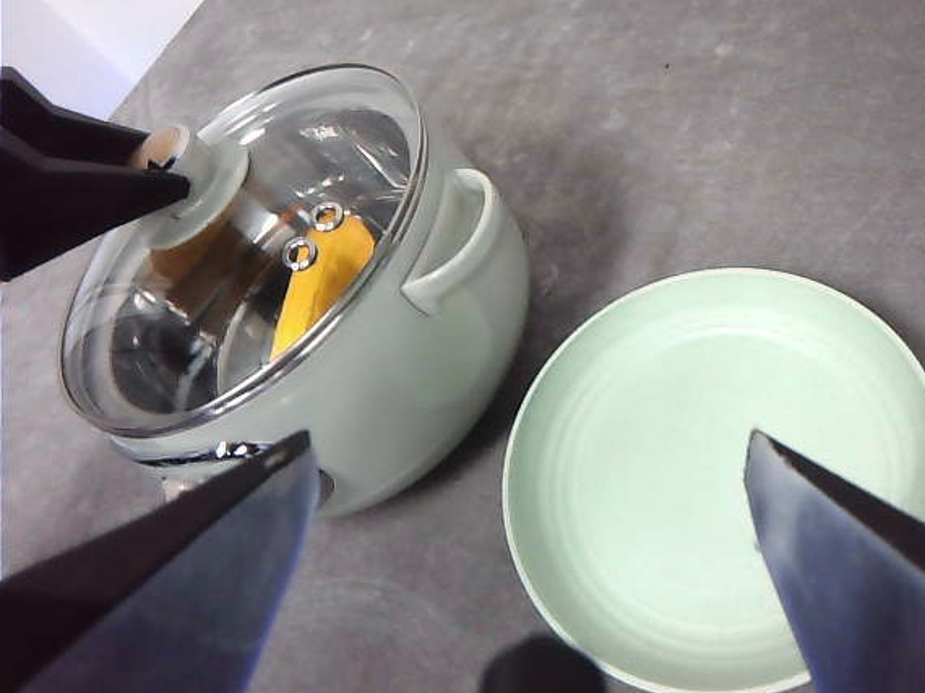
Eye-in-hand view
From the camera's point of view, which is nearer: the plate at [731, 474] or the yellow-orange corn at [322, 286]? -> Going with the plate.
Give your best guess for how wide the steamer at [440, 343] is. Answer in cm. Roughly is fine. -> I'd put it at 21 centimeters.
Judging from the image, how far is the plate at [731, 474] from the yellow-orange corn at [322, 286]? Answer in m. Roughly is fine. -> Just about 0.24 meters.
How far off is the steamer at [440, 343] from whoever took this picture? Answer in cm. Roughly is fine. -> Around 36 centimeters.
